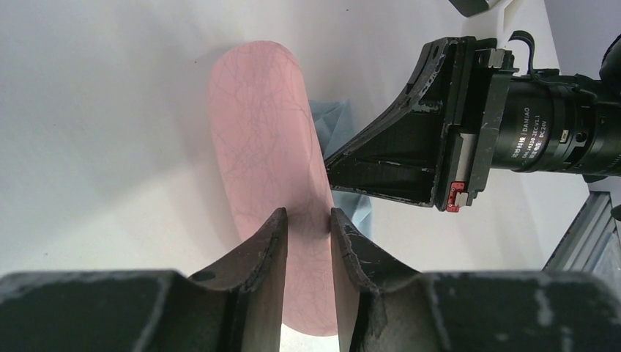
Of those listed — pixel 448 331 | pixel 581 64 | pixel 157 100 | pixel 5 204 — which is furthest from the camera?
pixel 581 64

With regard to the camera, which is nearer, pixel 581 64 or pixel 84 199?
pixel 84 199

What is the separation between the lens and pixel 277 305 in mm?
96

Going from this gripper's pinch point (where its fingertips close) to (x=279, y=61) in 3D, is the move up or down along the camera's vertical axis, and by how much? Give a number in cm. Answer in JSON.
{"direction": "up", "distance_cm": 6.9}

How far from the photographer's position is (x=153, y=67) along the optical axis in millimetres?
182

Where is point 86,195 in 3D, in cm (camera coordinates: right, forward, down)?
(-12.0, 16.5, 0.9)

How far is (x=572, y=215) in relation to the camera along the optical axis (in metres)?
0.489

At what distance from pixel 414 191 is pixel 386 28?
0.159 m

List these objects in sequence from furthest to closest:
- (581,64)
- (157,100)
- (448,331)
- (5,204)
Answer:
(581,64), (157,100), (5,204), (448,331)

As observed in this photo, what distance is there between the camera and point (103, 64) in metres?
0.170

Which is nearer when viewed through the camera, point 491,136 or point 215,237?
point 491,136

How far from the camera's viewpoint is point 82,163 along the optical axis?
0.164 m

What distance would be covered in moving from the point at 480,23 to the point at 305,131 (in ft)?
0.429

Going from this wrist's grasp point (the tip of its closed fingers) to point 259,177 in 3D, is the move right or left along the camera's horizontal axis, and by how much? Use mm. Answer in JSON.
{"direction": "left", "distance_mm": 23}

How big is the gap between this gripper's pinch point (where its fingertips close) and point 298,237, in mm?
12

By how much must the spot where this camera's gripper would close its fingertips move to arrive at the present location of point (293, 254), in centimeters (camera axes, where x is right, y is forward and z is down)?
(-0.8, 0.6, 2.0)

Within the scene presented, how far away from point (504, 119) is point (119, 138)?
0.218 metres

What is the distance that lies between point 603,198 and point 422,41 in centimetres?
50.8

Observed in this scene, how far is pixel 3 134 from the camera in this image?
149 millimetres

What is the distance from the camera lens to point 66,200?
161mm

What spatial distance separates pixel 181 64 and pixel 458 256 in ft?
1.021

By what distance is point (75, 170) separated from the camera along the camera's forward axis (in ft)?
0.534

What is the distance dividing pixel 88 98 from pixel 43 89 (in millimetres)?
18

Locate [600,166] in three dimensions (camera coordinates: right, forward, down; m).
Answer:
(0.170, 0.185, -0.007)

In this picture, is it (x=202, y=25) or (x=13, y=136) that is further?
(x=202, y=25)

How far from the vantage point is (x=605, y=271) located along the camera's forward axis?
543mm

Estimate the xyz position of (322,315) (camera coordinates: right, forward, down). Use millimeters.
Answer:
(5, 163, 71)
